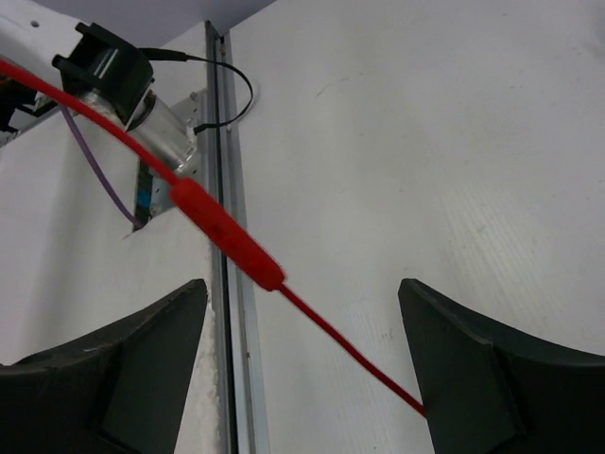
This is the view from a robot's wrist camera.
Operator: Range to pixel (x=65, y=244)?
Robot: Depth: 21.1 in.
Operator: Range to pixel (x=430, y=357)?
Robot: Depth: 4.7 in.
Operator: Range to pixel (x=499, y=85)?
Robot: Depth: 13.5 in.
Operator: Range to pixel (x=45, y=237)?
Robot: Depth: 22.4 in.
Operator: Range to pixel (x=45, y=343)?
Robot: Depth: 17.7 in.
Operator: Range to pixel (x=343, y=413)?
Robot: Depth: 10.7 in.
